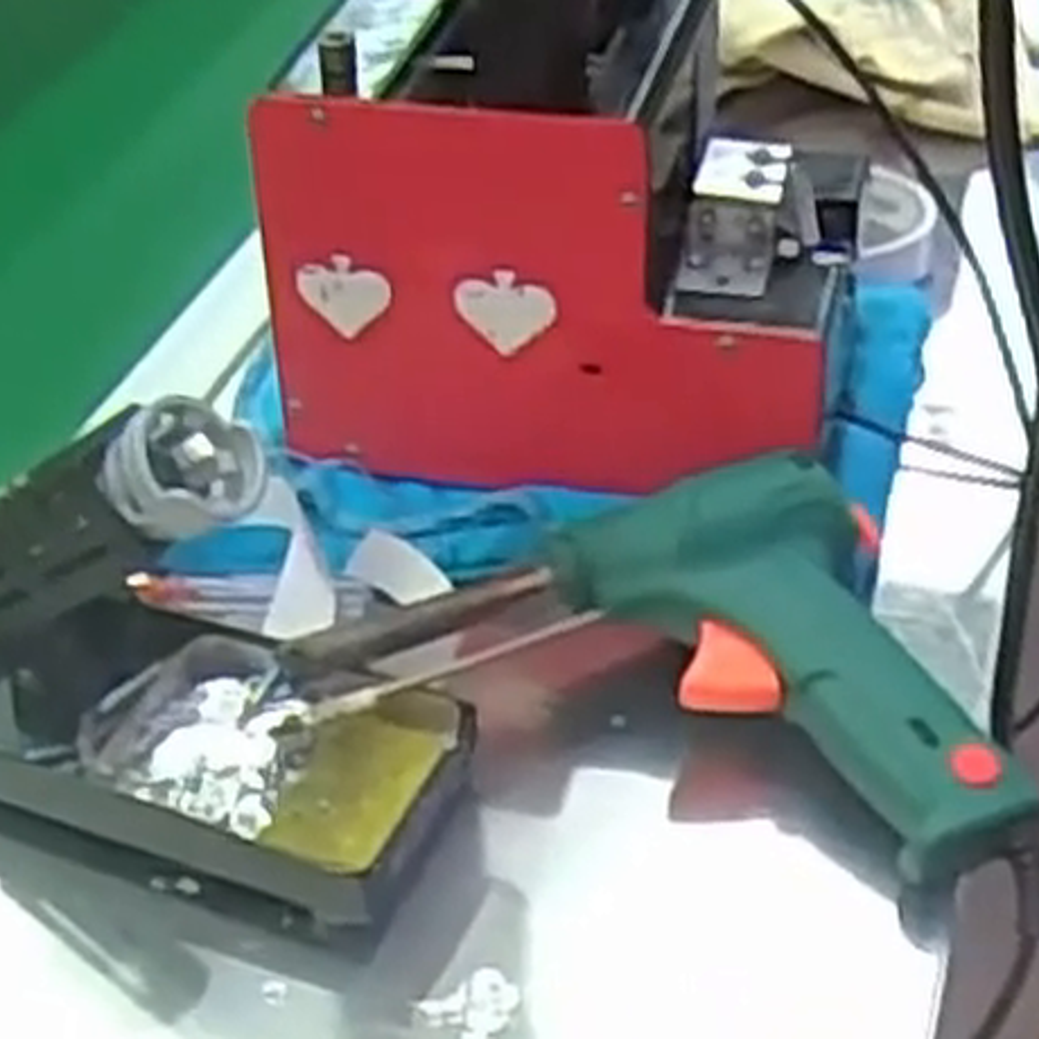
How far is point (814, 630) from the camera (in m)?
0.47
